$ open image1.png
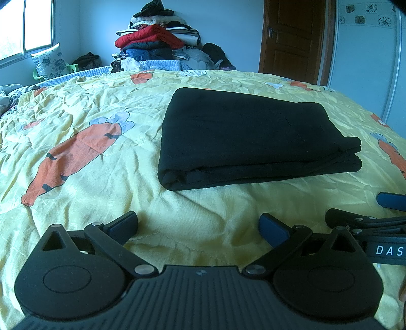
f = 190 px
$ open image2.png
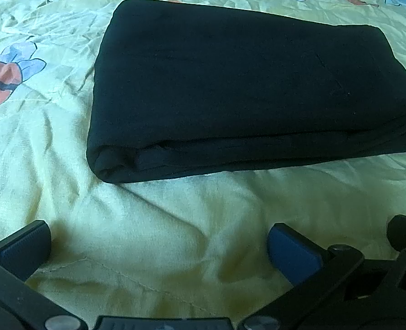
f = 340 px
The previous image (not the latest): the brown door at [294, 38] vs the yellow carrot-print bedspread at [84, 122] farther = The brown door.
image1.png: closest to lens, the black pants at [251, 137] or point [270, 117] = The black pants at [251, 137].
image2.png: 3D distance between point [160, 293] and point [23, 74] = 22.2cm.
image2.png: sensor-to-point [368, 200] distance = 17.4cm.
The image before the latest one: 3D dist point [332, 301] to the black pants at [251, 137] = 19.2cm.
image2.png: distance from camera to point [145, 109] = 18.0cm.
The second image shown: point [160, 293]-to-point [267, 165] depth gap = 5.6cm.
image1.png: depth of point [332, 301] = 3.6cm.
